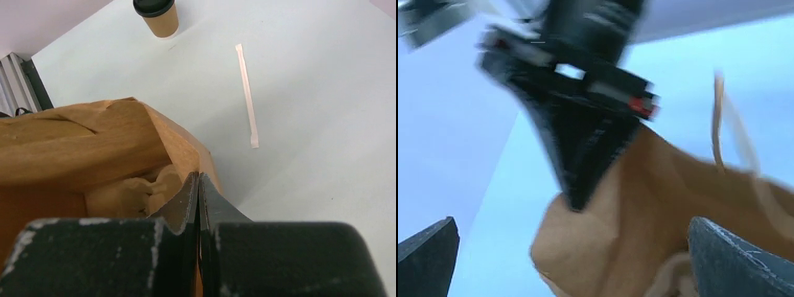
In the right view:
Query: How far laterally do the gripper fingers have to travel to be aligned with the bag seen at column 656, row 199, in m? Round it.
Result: Right: 0.07 meters.
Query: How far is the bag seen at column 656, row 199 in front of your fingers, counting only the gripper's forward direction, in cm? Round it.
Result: 11 centimeters.
